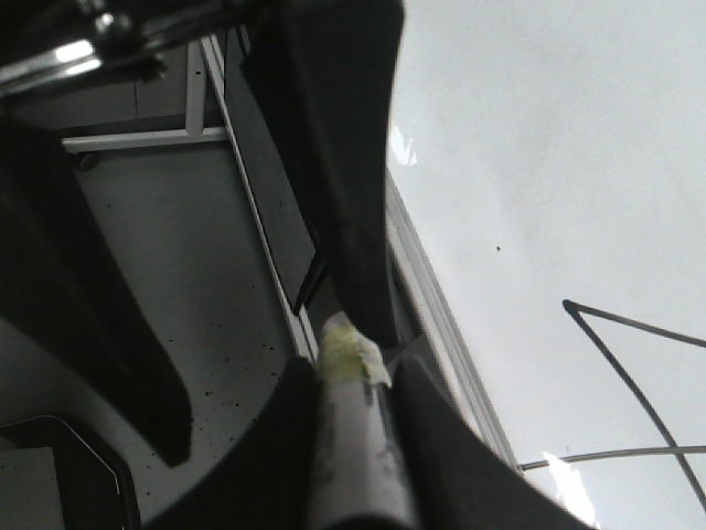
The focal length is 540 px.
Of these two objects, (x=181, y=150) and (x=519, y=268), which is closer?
(x=519, y=268)

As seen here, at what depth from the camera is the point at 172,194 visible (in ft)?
4.222

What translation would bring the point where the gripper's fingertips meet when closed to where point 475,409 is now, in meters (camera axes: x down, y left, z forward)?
(0.053, -0.064, 0.180)

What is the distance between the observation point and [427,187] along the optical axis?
0.342 metres

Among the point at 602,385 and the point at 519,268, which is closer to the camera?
the point at 602,385

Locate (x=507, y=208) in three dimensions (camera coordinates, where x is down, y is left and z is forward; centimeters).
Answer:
(-2.6, -8.8, 31.7)

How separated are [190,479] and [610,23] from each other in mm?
1021

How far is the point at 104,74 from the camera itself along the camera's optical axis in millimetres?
89

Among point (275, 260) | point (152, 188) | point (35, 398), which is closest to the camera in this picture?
point (275, 260)

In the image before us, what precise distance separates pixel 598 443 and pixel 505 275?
0.318 ft

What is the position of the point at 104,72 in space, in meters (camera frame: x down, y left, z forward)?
(-0.029, 0.041, 0.088)

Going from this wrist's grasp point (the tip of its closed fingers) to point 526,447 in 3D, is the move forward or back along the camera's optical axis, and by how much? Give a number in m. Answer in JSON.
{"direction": "forward", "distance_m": 0.169}

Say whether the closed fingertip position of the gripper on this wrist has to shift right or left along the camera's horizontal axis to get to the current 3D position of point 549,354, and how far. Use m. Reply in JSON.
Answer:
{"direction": "right", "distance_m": 0.102}

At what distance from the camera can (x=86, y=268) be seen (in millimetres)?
87

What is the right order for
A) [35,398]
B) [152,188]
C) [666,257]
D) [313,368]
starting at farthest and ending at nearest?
[152,188], [35,398], [666,257], [313,368]

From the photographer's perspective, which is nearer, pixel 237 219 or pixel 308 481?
pixel 308 481

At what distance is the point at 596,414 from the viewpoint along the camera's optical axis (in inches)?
10.87

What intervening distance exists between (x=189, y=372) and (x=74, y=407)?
0.214m

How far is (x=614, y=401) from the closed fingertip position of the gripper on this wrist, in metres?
0.207

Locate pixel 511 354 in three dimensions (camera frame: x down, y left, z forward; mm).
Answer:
(56, -85, 299)

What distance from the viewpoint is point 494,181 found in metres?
0.324

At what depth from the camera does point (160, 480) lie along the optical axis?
1015 mm

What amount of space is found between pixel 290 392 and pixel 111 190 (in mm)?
1292

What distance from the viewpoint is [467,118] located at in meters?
0.340

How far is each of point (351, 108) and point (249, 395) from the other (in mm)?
1109

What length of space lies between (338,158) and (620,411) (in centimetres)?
24.4

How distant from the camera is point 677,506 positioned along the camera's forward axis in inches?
10.02
